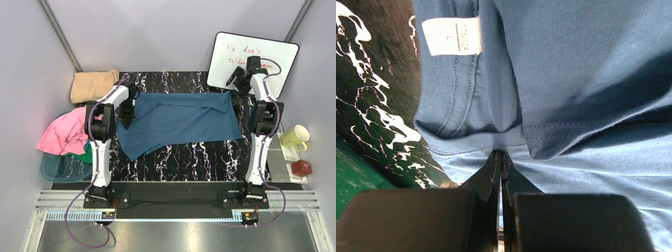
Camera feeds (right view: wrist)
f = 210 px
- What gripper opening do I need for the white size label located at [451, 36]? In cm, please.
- 1.5 centimetres.
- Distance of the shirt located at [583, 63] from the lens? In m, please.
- 0.080 metres.
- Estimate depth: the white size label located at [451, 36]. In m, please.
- 0.079 metres.
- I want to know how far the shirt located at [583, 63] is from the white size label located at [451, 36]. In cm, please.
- 5.2 centimetres.
